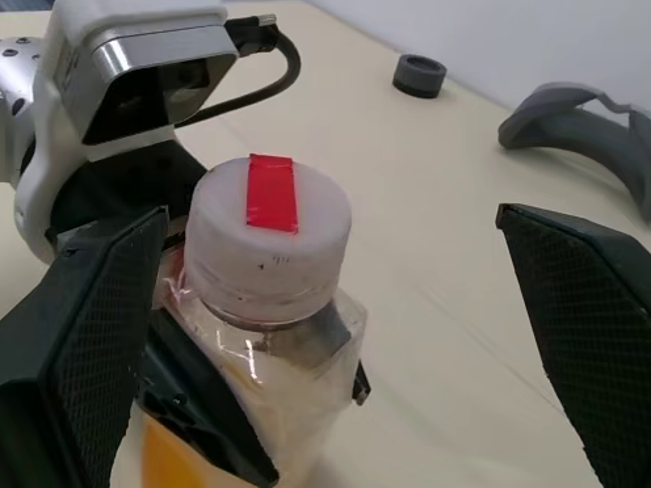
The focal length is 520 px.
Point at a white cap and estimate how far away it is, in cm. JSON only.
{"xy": [268, 276], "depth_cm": 11.4}
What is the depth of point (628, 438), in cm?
6.6
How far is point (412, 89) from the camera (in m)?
0.676
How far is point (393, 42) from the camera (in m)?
0.827
